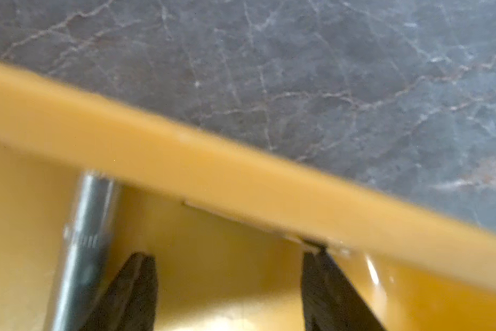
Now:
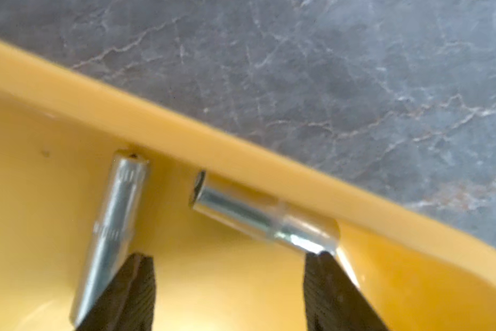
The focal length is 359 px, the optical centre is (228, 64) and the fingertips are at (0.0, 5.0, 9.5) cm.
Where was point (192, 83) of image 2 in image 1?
[179, 51]
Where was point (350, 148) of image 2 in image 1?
[374, 121]
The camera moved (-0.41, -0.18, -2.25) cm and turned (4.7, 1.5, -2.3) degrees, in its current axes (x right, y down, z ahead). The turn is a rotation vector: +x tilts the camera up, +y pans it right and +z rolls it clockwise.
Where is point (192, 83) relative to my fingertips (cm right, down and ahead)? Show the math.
Same point in image 1: (179, 51)
Lens distortion: small
With the camera's turn undone = (179, 51) rotated by (-4.7, -1.5, 2.3) degrees = (169, 78)
Shift in x = 169 - 192 = -23 px
Pixels from centre = 169 - 228 = -59 px
Depth = (focal length × move right - pixels from centre × move ahead) / shift = (359 × (-0.41) - (-59) × (-2.25)) / (-23) = (-147.19 - 132.75) / (-23) = -279.94 / (-23) = 12.2 cm
Right of the camera = (x - centre x) × depth / focal length = (192 - 228) × 12.2 / 359 = -1.2 cm
Down from the camera = (y - centre y) × depth / focal length = (83 - 64) × 12.2 / 359 = 0.6 cm
From the fingertips = (right, down, depth) - fingertips = (-1.2, 0.6, 12.2) - (0.0, 5.0, 9.5) = (-1.2, -4.4, 2.7) cm
Would the fingertips close on that exact spot? no
